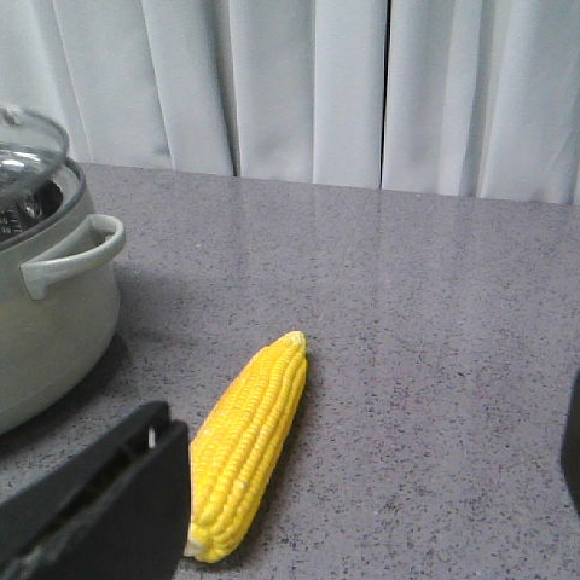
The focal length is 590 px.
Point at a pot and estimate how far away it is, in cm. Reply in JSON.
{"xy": [48, 299], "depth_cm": 36.3}
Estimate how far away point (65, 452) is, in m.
0.38
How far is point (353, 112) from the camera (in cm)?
73.9
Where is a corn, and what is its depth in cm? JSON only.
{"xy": [237, 444], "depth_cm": 33.2}
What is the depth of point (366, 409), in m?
0.42
